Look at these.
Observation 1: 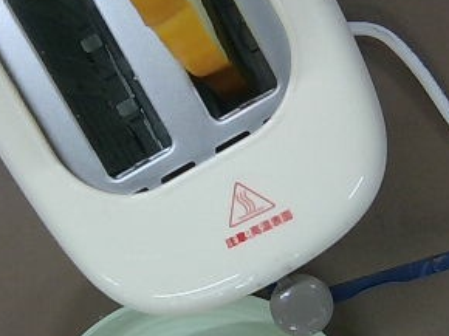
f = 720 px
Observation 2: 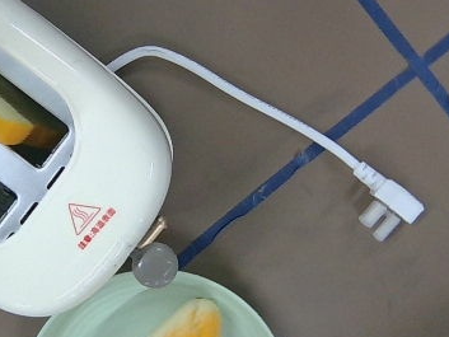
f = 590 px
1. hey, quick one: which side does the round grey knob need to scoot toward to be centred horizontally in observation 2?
right
